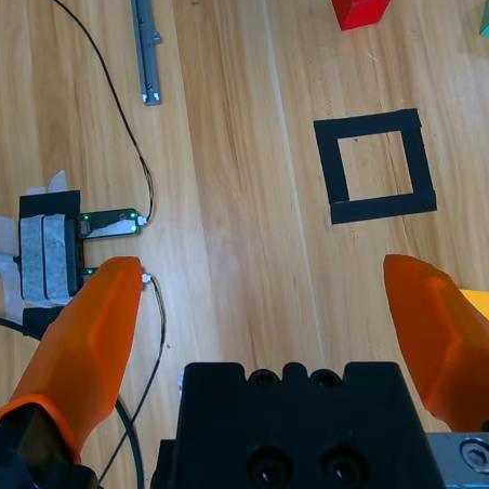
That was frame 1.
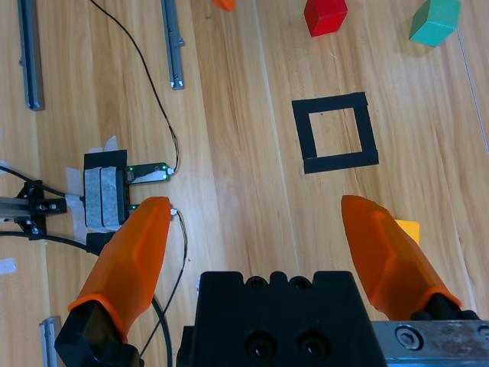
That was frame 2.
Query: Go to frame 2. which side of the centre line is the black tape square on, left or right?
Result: Right
